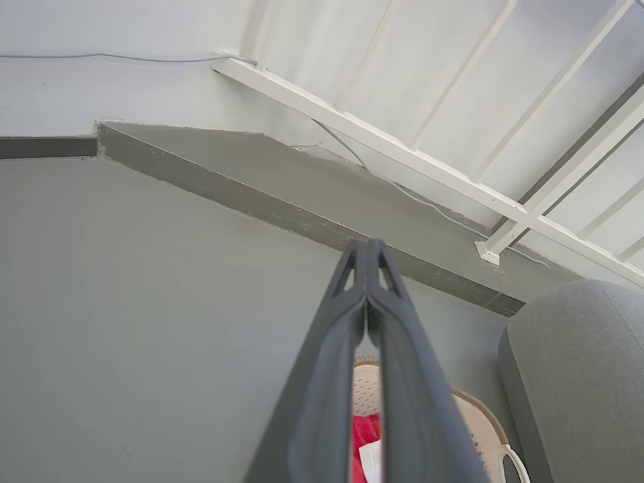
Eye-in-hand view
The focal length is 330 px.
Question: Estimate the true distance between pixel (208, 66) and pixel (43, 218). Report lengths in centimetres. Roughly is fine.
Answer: About 41 cm

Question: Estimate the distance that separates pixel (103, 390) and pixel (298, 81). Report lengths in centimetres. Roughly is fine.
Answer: About 74 cm

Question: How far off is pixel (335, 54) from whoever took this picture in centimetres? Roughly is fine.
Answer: About 82 cm

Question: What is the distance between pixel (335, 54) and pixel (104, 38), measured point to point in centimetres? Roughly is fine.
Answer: About 50 cm

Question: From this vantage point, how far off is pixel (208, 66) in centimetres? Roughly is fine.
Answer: About 68 cm

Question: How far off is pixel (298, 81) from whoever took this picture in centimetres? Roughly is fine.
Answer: About 82 cm

